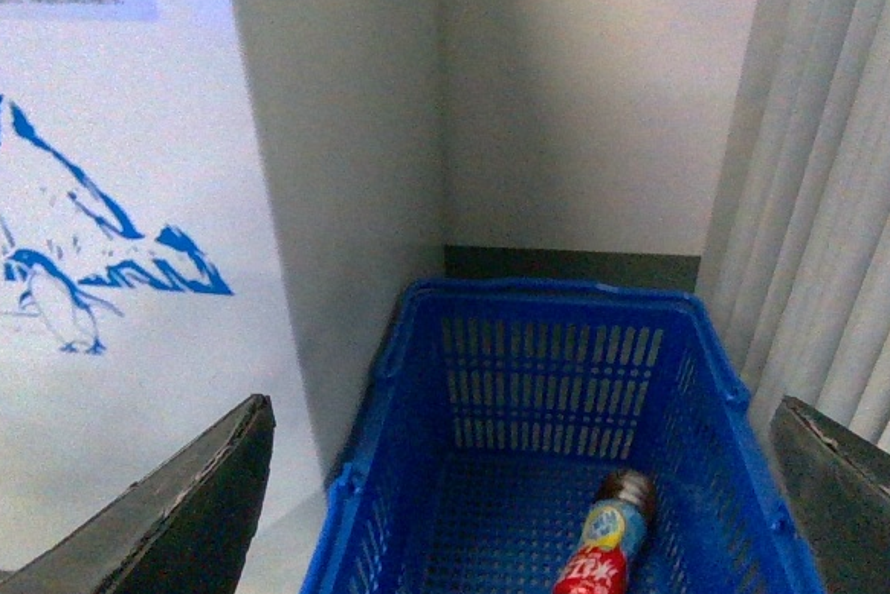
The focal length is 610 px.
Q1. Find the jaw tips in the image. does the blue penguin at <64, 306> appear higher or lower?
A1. In the image, the blue penguin at <64, 306> appears higher than the jaw tips.

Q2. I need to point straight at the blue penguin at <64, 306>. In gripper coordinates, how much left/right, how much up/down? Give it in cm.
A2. The alignment correction needed for the blue penguin at <64, 306> in the gripper frame is 25.7 cm to the left and 12.9 cm down.

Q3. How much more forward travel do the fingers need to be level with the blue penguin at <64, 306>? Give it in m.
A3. 0.238 m from the fingertips.

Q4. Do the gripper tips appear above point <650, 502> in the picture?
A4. Yes.

